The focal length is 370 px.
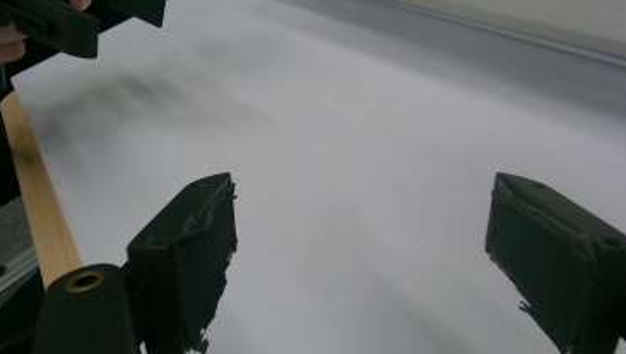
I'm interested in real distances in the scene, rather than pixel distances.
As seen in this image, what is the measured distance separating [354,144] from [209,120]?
0.12 m

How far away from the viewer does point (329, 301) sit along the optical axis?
171mm

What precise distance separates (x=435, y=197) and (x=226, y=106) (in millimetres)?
173

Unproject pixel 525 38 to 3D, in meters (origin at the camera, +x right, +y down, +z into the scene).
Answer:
(0.152, -0.099, 0.257)

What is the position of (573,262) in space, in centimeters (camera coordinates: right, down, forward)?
(4.8, 1.6, 6.6)

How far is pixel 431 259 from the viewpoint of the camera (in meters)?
0.17

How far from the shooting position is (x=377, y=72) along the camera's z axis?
27.1 centimetres

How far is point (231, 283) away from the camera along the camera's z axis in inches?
7.44

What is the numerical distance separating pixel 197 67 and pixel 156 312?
30.5cm

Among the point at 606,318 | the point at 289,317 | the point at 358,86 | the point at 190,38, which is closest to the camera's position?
the point at 606,318

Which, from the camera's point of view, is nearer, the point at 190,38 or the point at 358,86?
the point at 358,86

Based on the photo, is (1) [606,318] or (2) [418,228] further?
(2) [418,228]

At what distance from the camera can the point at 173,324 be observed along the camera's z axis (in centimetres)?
6.8

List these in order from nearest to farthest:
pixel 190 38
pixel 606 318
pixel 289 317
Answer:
pixel 606 318
pixel 289 317
pixel 190 38

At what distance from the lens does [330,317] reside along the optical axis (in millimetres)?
167

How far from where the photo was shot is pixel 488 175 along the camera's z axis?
193 mm

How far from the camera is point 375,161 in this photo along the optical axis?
21.7 centimetres

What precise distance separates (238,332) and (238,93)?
0.19 metres

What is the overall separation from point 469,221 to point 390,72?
13.3cm

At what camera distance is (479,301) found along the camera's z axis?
0.15m

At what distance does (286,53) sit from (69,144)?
191 mm

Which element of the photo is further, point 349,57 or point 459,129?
point 349,57

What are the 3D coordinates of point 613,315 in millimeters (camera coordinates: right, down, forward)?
(54, 25, 63)
